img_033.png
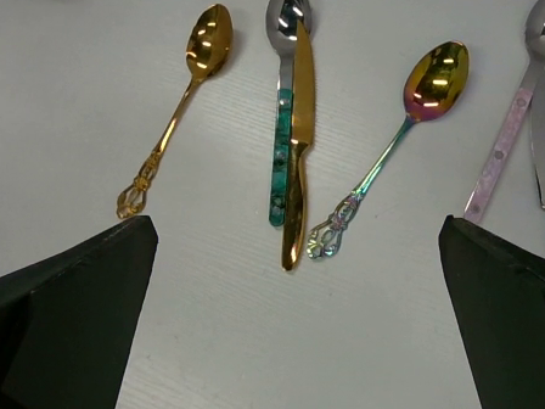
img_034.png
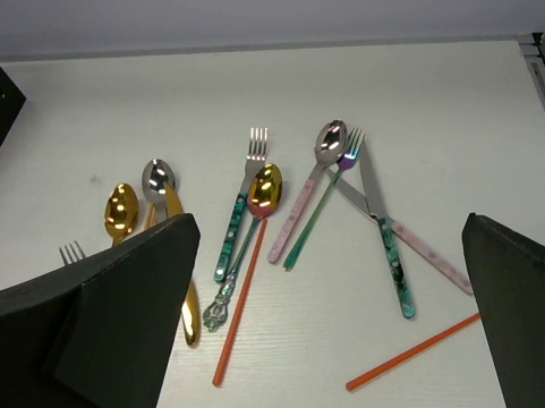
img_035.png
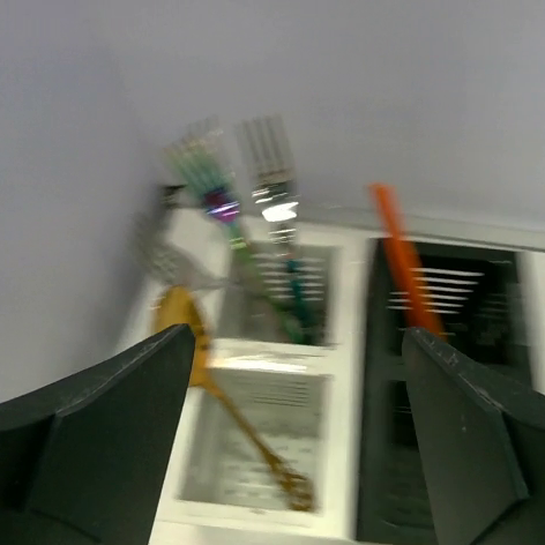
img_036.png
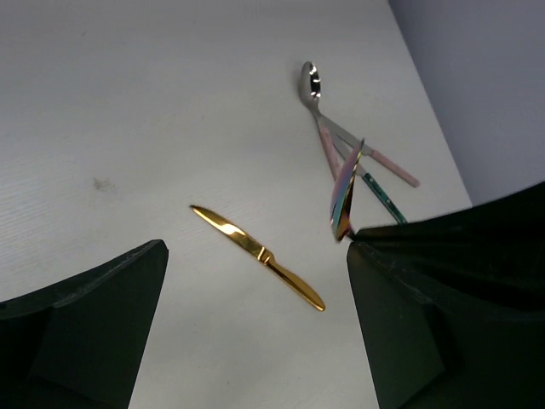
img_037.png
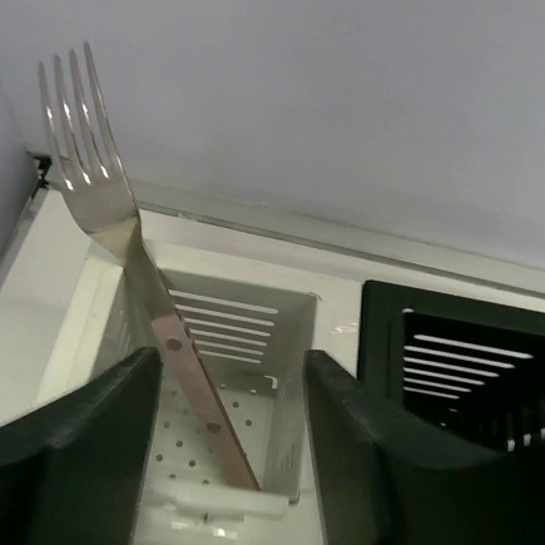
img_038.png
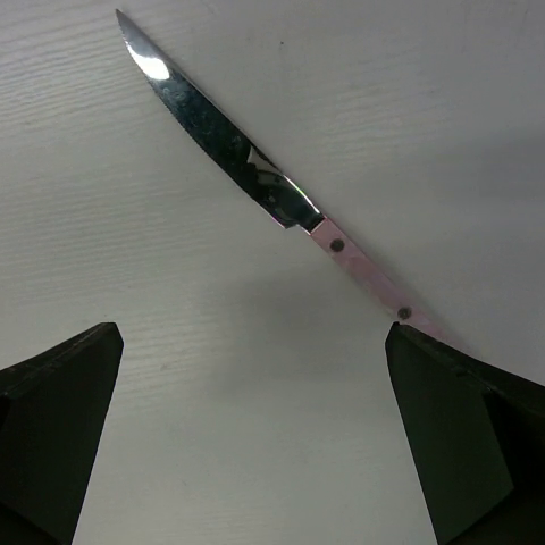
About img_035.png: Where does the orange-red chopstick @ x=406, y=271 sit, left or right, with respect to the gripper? Right.
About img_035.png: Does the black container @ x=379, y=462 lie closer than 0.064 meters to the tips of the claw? No.
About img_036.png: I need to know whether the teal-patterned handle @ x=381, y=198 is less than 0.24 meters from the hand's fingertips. No.
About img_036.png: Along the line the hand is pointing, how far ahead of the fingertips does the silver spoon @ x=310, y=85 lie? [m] 0.35 meters.
